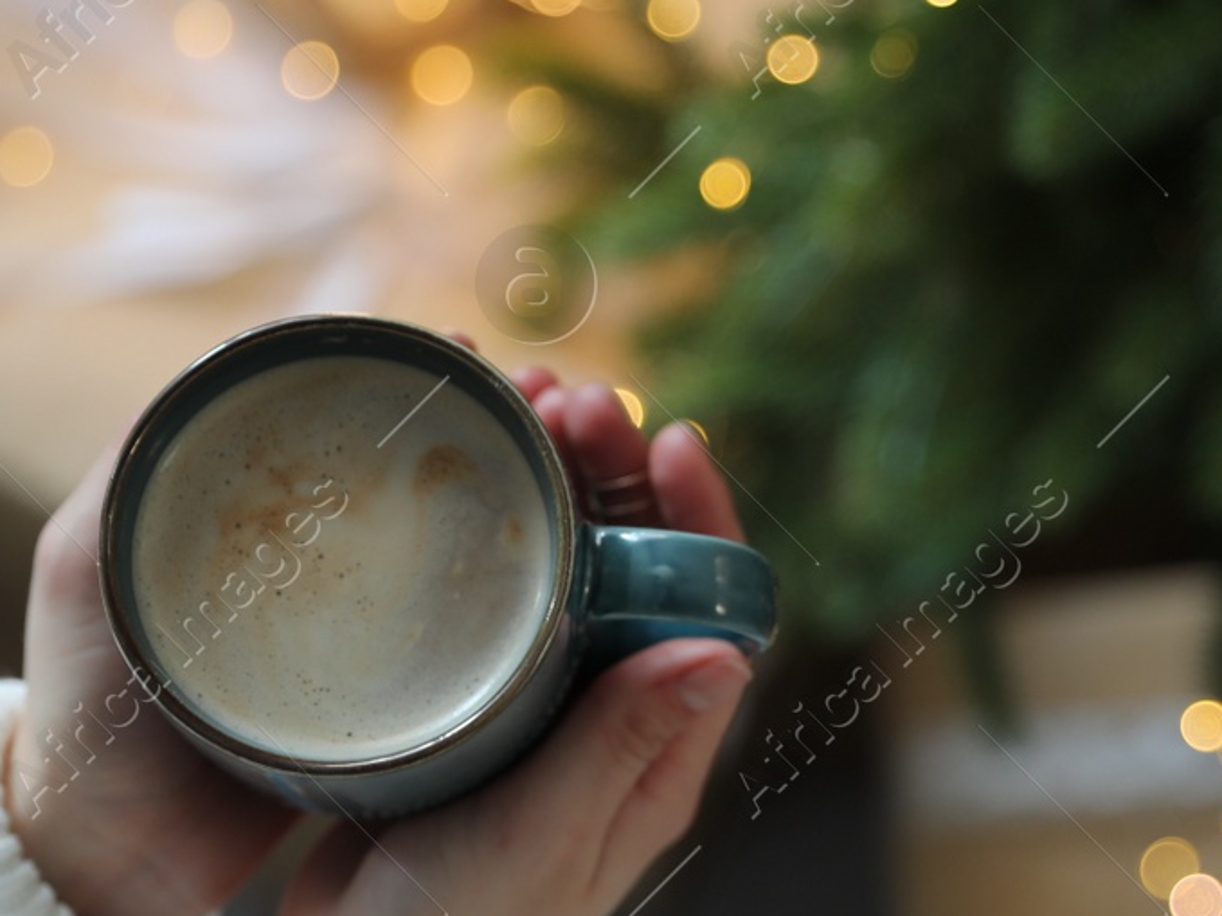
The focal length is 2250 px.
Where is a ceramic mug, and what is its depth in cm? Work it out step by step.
Pixel: (549, 654)
Edges: (105, 520), (767, 641)
Apparent span = √((767 - 105)² + (641 - 520)²) = 673 px
Physical span ≈ 12.4 cm
Distance from the camera = focal length × physical span / apparent span = 2250 × 12.4 / 673 = 41.5 cm
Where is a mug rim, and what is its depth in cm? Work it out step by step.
Pixel: (200, 395)
Edges: (98, 567), (564, 468)
Apparent span = √((564 - 98)² + (567 - 468)²) = 476 px
Physical span ≈ 8.6 cm
Distance from the camera = focal length × physical span / apparent span = 2250 × 8.6 / 476 = 40.7 cm
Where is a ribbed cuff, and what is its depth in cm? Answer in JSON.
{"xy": [8, 904], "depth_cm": 45.4}
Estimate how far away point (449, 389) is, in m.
0.415
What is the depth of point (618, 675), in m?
0.435
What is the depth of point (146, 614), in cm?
40.3
